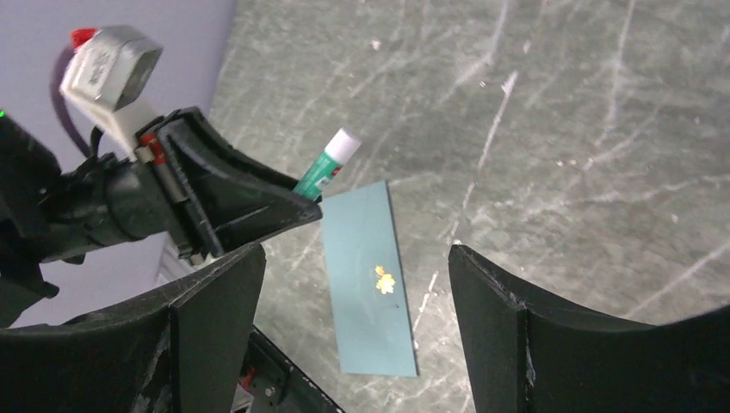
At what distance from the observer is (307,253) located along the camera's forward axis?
0.508 metres

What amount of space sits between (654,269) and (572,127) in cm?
13.3

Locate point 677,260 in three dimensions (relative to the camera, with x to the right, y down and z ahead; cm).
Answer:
(23.4, 4.3, 28.3)

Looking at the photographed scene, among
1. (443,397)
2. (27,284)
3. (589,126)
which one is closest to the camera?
(27,284)

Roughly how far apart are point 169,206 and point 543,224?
1.001 feet

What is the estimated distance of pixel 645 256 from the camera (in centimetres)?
29.4

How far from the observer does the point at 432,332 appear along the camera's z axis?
1.303 ft

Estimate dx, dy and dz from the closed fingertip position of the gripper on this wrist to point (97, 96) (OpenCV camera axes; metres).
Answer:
(-0.147, -0.079, 0.057)

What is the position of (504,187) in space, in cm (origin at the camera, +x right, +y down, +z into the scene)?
(12.8, -1.7, 36.1)

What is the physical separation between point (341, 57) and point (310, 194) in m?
0.272

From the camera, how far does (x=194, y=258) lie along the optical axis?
25.8 cm

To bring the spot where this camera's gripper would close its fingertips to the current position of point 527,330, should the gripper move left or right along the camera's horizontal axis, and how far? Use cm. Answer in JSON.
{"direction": "right", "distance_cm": 3.7}

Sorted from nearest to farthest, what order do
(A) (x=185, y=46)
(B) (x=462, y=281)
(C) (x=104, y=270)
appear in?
1. (B) (x=462, y=281)
2. (A) (x=185, y=46)
3. (C) (x=104, y=270)

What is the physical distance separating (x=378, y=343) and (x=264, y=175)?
248 millimetres

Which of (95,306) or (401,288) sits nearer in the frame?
(401,288)

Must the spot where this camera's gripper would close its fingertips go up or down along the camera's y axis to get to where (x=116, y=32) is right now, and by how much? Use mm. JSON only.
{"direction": "up", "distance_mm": 117}

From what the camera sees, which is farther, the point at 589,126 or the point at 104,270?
the point at 104,270

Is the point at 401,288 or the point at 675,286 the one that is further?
the point at 401,288

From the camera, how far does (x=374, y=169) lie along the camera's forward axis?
17.75 inches

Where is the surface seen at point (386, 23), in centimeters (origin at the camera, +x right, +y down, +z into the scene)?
(1.8, -21.9, 44.9)

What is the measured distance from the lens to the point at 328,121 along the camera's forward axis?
49.7cm

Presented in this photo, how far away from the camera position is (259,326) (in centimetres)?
56.0

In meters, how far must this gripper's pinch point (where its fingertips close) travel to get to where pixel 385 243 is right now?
0.286

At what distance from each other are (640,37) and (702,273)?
0.192m

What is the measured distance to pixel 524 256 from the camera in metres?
0.347

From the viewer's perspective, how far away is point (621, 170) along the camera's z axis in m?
0.306

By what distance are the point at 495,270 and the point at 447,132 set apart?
1.014 ft
